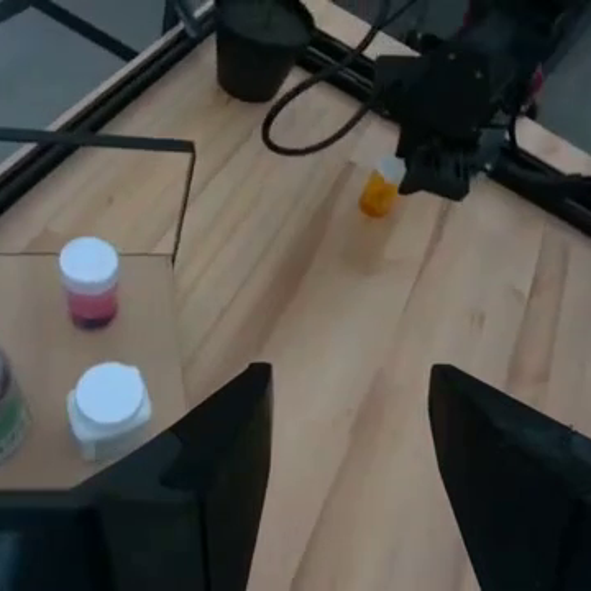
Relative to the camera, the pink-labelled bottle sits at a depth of thirty-seven centimetres.
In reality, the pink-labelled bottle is four centimetres wide.
